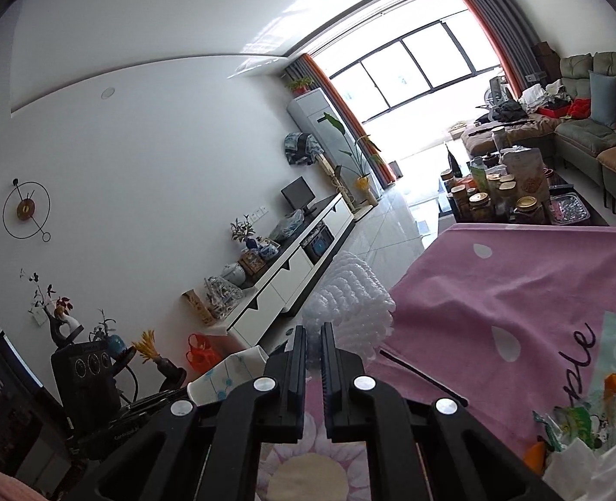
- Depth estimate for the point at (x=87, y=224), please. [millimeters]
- 1367 millimeters
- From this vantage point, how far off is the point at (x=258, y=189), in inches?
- 101 inches
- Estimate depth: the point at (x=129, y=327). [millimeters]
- 1421 millimeters
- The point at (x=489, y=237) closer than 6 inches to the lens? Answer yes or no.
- no
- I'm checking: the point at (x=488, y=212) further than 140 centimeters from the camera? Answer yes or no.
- no
